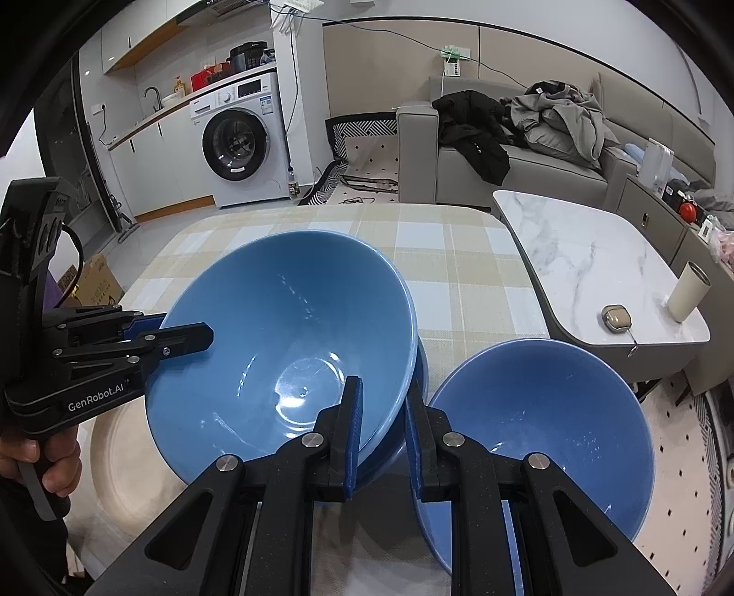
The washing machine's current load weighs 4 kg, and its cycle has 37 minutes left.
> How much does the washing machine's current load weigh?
The washing machine's current load weighs 4 kg.
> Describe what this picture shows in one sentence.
Black grippers are at work over blue bowls on a checked tabletop, in a room with a grey sofa, a marble-topped table and a kitchen area with a washing machine.
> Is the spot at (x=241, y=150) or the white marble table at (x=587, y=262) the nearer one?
white marble table at (x=587, y=262)
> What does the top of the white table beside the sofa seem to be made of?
Marble or a marble-look material
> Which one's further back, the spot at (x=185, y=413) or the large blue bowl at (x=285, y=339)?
large blue bowl at (x=285, y=339)
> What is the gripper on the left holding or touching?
The rim of a blue bowl
